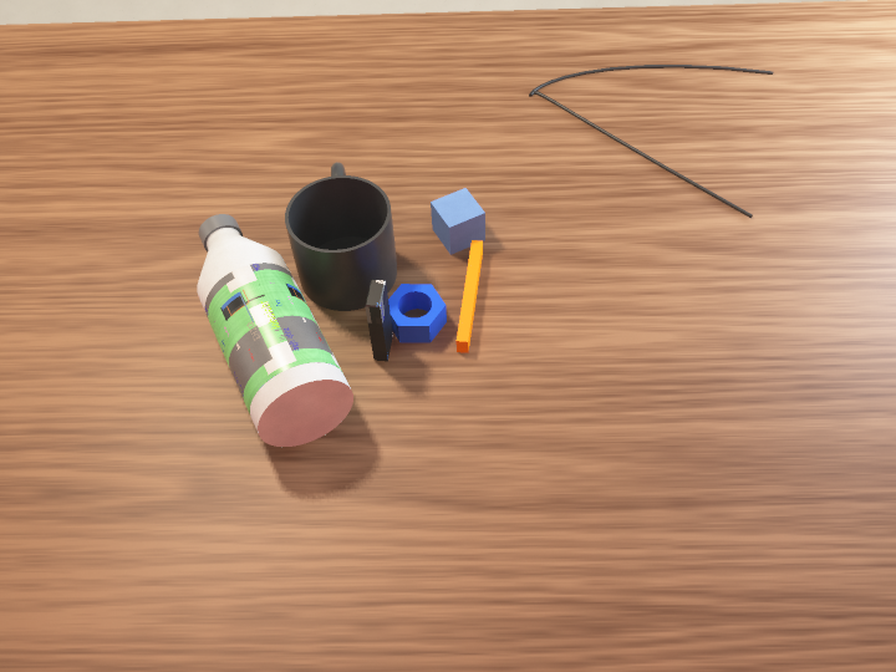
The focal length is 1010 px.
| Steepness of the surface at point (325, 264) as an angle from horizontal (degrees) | 90 degrees |
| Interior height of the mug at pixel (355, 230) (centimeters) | 6.3 cm |
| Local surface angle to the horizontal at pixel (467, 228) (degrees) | 89 degrees |
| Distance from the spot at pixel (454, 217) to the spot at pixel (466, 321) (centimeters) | 8.9 cm |
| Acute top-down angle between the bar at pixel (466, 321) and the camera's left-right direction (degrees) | 83 degrees |
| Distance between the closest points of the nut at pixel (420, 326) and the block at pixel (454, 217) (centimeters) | 4.8 cm |
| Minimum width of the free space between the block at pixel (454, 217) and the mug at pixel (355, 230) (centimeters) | 3.9 cm |
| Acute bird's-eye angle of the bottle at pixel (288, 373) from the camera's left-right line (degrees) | 64 degrees |
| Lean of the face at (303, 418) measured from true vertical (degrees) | 0 degrees |
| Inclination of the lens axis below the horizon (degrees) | 53 degrees |
